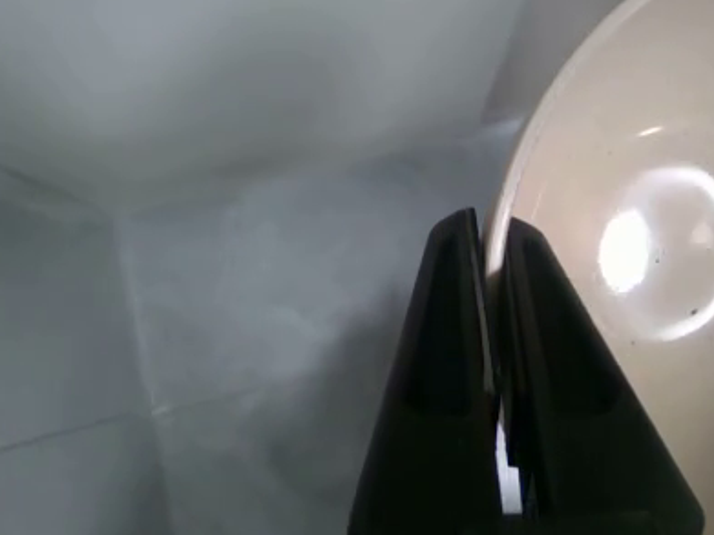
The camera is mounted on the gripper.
> Pick the farther one: point (39, 161) or point (329, 247). Answer in a sentence.
Depth comparison of point (39, 161) and point (329, 247): the farther is point (329, 247).
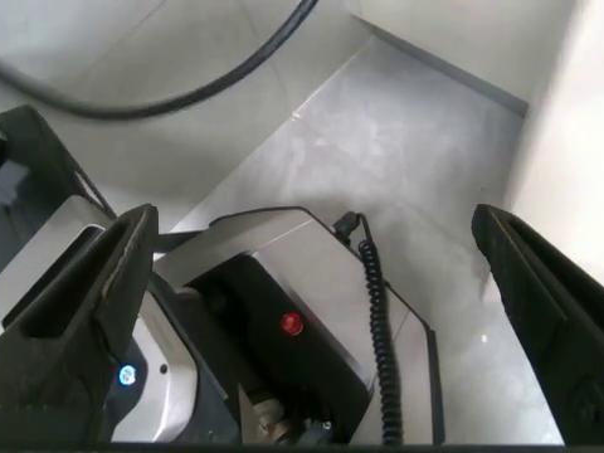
> Pick the farther one: point (288, 248) or point (313, 205). Answer in a sentence.
Depth comparison of point (288, 248) and point (313, 205): the farther is point (313, 205).
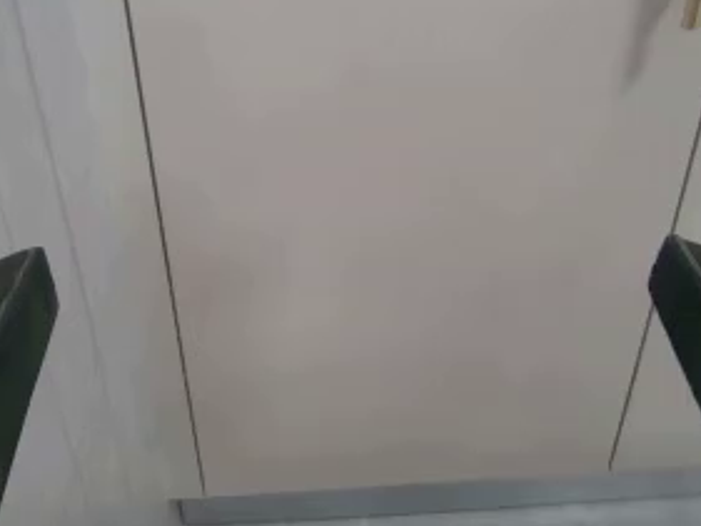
> Pick the farther one: point (46, 195) or point (103, 507). Answer in a sentence.
Depth comparison of point (46, 195) and point (103, 507): the farther is point (103, 507).
